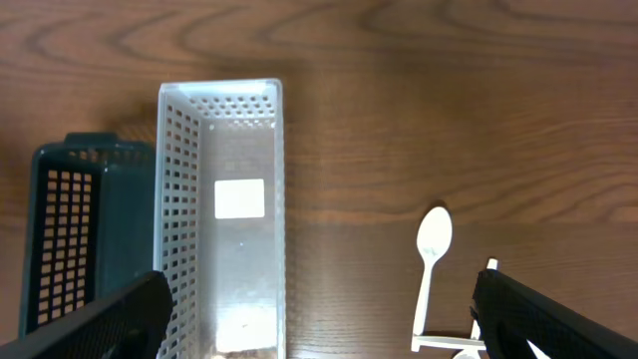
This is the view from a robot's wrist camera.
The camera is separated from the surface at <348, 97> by 40.4 cm.
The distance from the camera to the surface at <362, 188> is 39.3 cm.
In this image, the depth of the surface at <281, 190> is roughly 33.2 cm.
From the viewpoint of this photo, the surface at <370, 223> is 38.9 cm away.
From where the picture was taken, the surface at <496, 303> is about 8.4 cm away.
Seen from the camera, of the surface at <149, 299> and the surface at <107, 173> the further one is the surface at <107, 173>.
